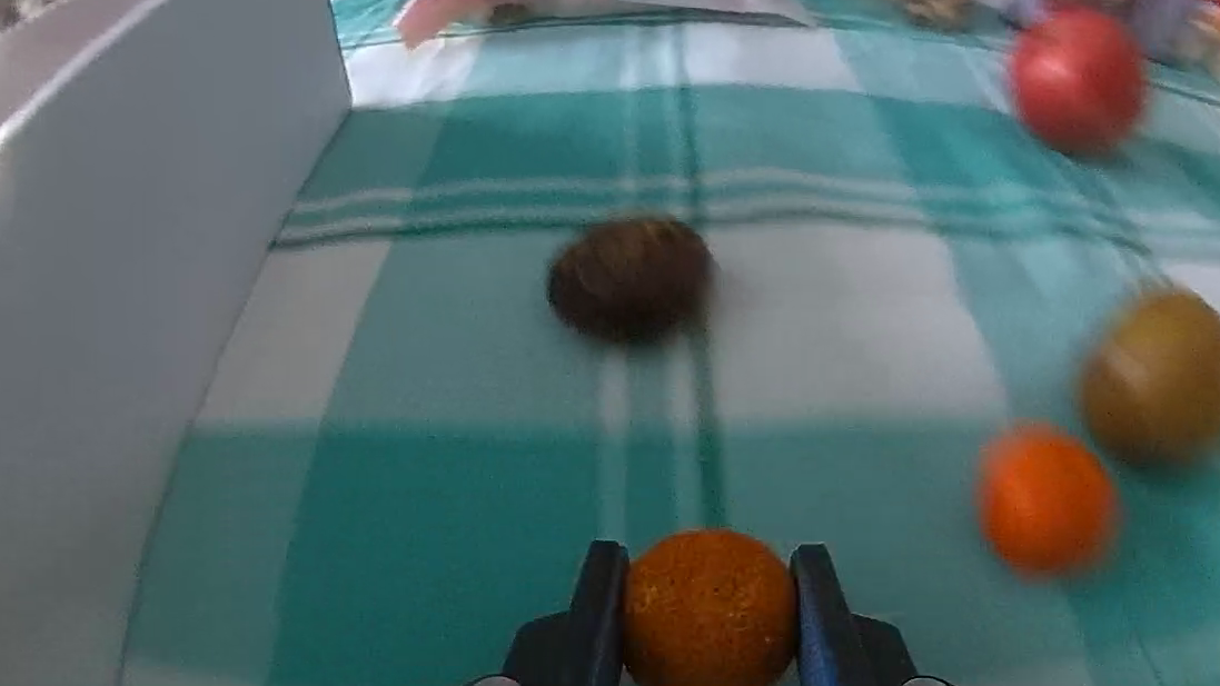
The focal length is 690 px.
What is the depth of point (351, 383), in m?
0.167
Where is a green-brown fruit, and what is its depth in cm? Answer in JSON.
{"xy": [1159, 375], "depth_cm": 13.5}
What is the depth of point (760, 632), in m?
0.097
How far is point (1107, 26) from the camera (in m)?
0.221
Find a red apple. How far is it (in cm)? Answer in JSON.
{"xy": [1080, 81], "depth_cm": 22.6}
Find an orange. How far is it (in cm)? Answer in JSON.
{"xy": [708, 623], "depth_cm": 9.6}
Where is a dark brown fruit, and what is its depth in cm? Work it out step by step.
Position in the image: (630, 277)
Opposite edges: (545, 280), (712, 280)
Span in pixels = 712 - 545 = 167 px
Real span ≈ 4.3 cm
Depth = focal length * real span / span in pixels = 690 * 4.3 / 167 = 17.8 cm
